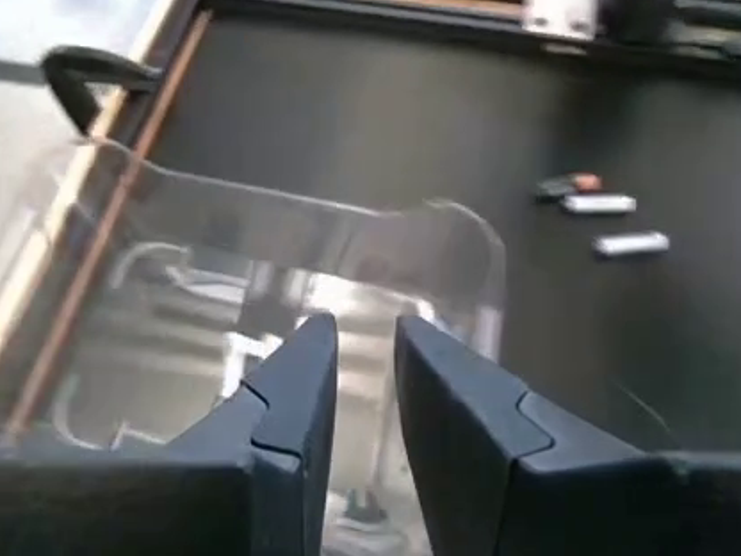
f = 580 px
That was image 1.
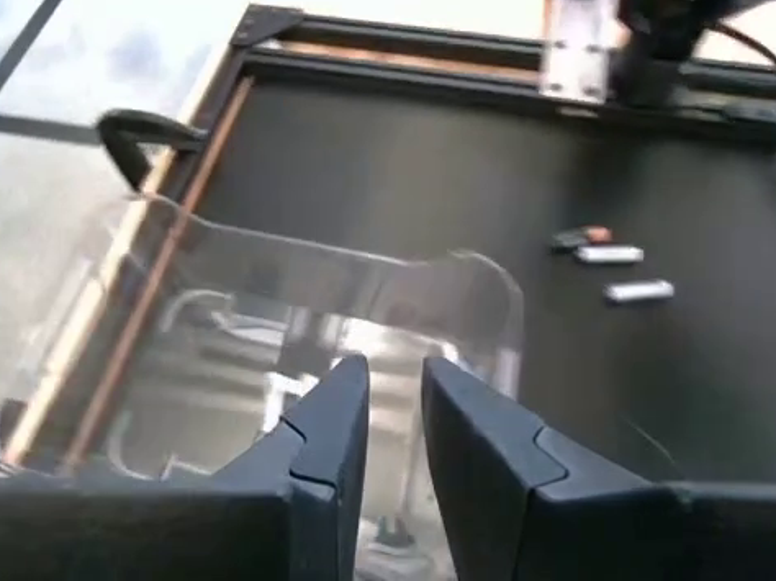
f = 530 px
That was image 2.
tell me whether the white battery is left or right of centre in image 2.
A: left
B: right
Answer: B
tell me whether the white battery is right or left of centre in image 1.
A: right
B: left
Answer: A
